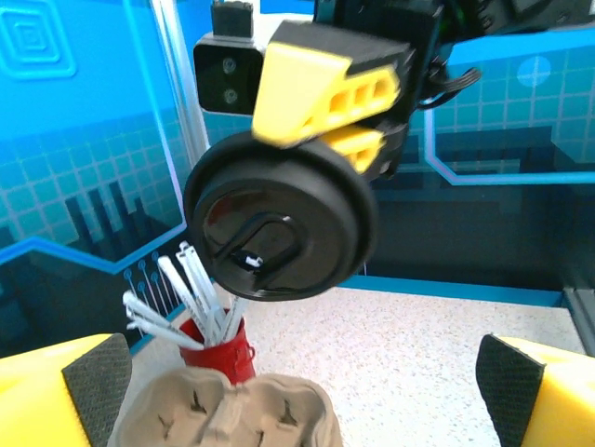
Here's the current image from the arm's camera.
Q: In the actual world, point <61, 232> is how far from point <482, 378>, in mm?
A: Approx. 642 mm.
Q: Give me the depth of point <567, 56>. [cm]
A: Approx. 52.6 cm.
